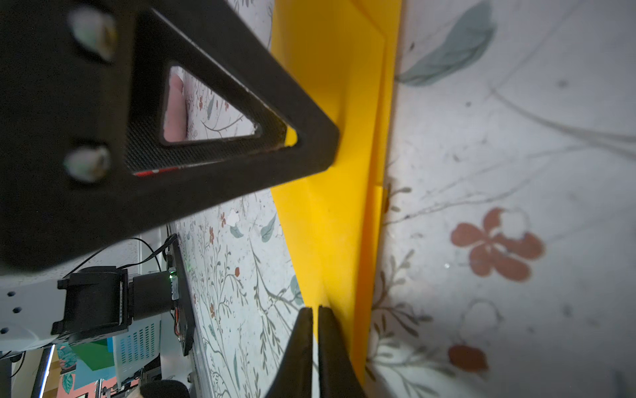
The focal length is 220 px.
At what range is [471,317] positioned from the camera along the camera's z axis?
0.058 m

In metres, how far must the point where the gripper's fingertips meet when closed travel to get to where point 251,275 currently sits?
0.085

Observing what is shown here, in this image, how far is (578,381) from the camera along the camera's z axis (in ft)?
0.144

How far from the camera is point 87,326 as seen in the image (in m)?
0.270

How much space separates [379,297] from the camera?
79mm

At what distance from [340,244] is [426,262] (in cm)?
3.1

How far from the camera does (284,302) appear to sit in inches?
5.07

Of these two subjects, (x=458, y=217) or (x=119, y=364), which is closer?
(x=458, y=217)

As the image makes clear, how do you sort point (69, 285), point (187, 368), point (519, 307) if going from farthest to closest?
point (187, 368) → point (69, 285) → point (519, 307)

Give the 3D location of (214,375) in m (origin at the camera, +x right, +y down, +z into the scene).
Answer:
(-0.109, 0.182, 0.238)

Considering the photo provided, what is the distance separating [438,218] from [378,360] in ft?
0.173

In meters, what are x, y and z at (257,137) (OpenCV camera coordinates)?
(-0.032, -0.028, 0.120)

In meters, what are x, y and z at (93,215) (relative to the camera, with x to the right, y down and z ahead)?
(-0.043, 0.004, 0.043)

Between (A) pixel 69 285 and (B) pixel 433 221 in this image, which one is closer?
(B) pixel 433 221

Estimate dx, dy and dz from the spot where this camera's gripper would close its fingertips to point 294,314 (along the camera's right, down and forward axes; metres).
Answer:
(-0.011, 0.011, 0.026)

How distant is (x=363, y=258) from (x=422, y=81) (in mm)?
57

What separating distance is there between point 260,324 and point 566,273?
156 mm

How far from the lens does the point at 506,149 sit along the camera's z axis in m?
0.052

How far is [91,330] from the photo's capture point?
0.275 m

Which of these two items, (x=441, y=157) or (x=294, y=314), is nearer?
(x=441, y=157)

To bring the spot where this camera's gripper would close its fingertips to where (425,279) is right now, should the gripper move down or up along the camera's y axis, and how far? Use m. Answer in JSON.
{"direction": "up", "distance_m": 0.026}

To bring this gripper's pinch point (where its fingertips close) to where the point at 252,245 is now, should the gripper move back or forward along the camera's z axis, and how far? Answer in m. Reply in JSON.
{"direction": "forward", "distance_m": 0.070}

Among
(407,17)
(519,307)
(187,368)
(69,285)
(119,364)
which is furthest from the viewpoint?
(119,364)

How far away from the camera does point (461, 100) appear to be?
5.9cm

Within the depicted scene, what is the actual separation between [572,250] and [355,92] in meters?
0.070

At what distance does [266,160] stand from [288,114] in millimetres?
15

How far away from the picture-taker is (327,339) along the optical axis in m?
0.074
